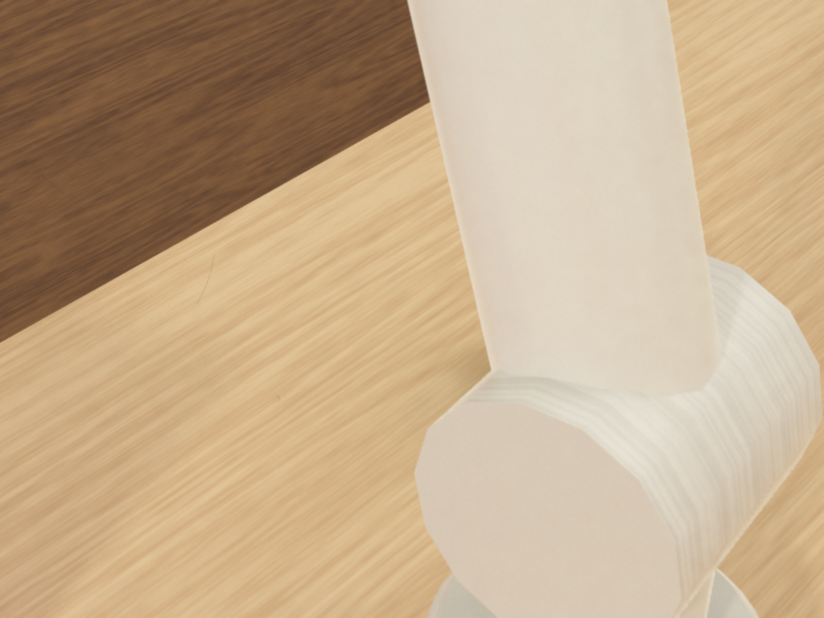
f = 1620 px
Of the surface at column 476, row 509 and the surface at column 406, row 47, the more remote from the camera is the surface at column 406, row 47.
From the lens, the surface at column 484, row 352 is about 60 cm away.
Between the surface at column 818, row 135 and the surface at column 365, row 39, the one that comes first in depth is the surface at column 818, row 135.
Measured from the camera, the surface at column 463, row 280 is 64 cm away.
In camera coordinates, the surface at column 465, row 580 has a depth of 40 cm.
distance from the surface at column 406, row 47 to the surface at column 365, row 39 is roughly 5 cm
